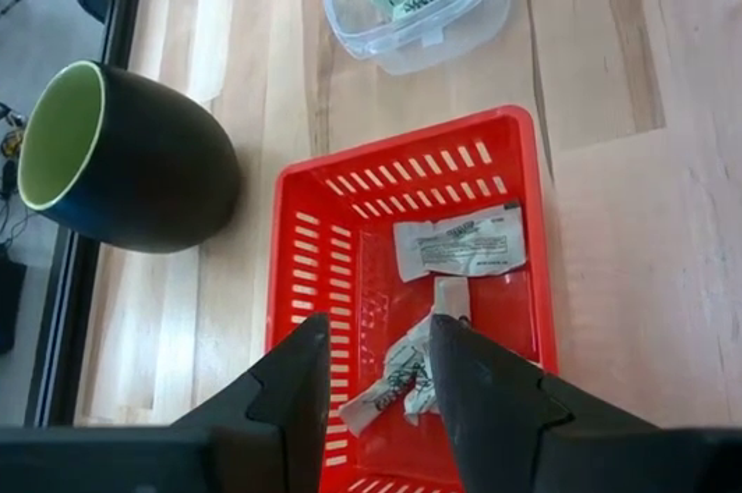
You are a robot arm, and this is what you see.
Operator: Suppose the left side of the image were blacked out. Would the cup be hidden?
Robot: Yes.
Operator: Would moving the gripper right in the camera's view bring it closer to the cup?
Robot: No.
